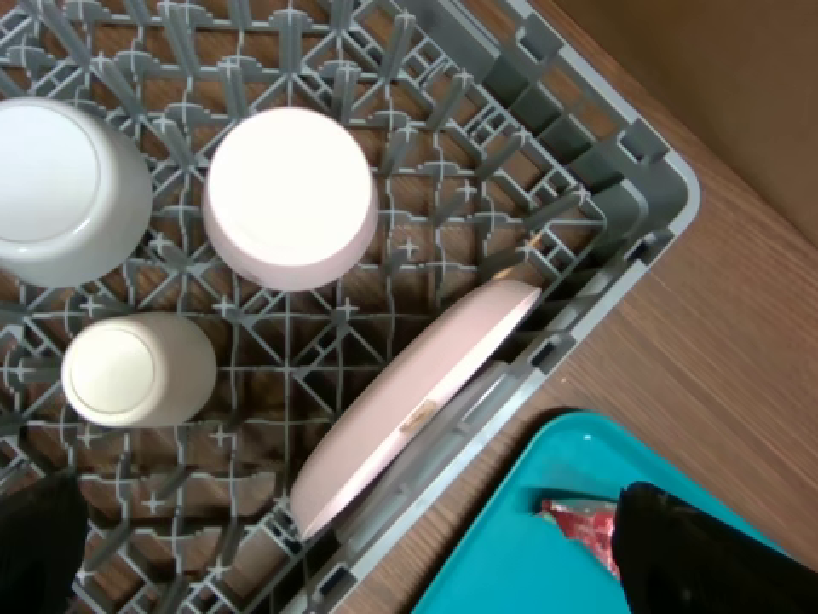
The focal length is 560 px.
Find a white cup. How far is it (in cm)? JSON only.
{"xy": [46, 176], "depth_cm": 31.4}
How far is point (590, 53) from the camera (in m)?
0.467
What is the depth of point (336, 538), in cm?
37.9
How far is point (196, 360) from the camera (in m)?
0.339
